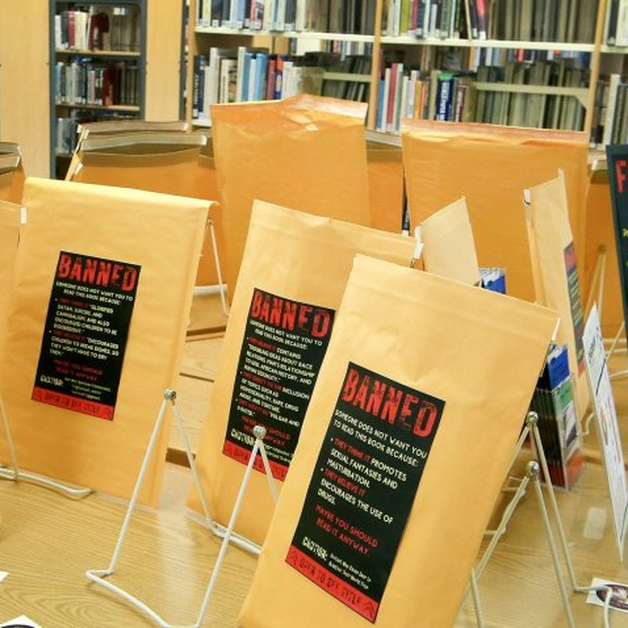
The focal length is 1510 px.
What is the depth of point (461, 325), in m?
1.240
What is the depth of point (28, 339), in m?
1.601
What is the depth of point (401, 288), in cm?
127.5
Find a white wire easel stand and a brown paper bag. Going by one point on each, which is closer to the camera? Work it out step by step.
White wire easel stand: at (29, 476), depth: about 159.0 cm
Brown paper bag: at (276, 351), depth: about 144.1 cm
Depths: 144.1 < 159.0
Answer: brown paper bag
